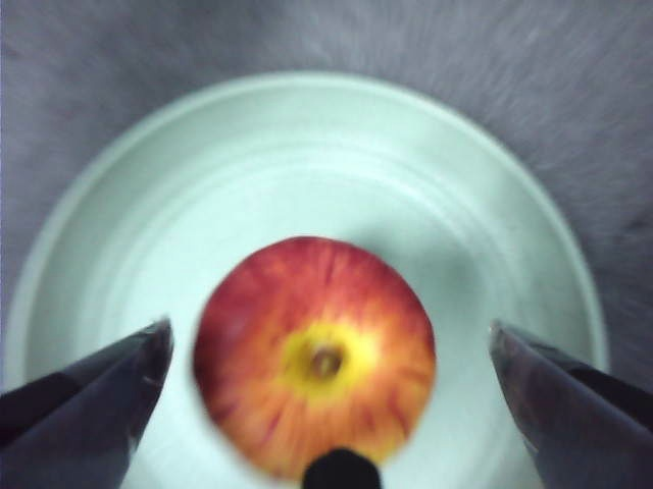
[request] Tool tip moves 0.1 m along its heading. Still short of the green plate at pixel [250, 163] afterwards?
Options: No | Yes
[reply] No
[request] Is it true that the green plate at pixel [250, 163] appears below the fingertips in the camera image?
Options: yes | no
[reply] no
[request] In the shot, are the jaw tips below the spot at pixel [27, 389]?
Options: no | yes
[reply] no
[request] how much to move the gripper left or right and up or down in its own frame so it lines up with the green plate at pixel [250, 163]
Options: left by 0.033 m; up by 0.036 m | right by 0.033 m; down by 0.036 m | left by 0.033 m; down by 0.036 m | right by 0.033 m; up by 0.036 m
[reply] left by 0.033 m; up by 0.036 m
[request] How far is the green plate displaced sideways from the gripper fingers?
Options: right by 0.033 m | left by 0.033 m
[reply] left by 0.033 m
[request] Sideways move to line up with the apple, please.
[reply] Left by 0.005 m.
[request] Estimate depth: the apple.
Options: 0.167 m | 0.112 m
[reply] 0.112 m
